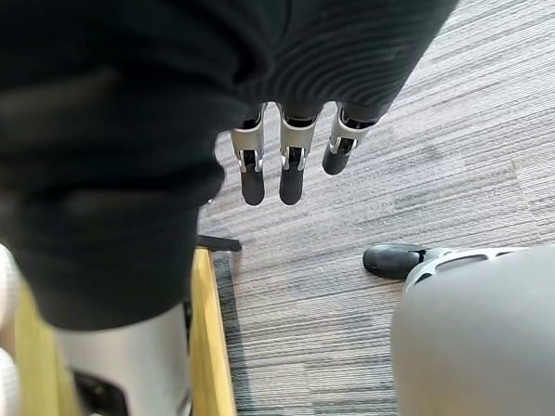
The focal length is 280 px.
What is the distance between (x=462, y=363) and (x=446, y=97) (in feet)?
1.80

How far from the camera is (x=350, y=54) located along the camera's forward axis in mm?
66

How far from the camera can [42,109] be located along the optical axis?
0.04 metres

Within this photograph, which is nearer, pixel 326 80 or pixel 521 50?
pixel 326 80

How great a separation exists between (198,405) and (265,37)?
651 millimetres

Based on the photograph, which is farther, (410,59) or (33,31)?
(410,59)

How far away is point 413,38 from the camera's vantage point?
0.07m

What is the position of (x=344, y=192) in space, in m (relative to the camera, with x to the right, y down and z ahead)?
(0.138, -0.032, 0.586)

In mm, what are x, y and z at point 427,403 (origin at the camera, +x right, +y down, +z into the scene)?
(72, 95, 134)

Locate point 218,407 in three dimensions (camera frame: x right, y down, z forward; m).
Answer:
(-0.111, 0.378, 0.522)

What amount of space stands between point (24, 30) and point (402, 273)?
557 mm

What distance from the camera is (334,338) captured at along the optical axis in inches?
21.86

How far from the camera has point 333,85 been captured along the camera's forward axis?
0.08 m

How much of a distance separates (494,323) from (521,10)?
2.154 ft

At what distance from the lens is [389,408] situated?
50.2cm

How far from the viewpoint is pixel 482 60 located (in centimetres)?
51.9

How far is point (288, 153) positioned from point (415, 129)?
1.606 ft

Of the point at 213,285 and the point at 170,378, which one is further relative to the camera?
the point at 213,285

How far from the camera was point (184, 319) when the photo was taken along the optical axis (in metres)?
0.07

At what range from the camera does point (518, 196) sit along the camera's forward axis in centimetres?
47.1

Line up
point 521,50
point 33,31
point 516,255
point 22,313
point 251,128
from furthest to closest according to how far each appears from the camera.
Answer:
point 521,50, point 22,313, point 516,255, point 251,128, point 33,31

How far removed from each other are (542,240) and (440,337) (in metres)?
0.47

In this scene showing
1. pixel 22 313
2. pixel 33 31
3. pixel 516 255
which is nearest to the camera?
pixel 33 31
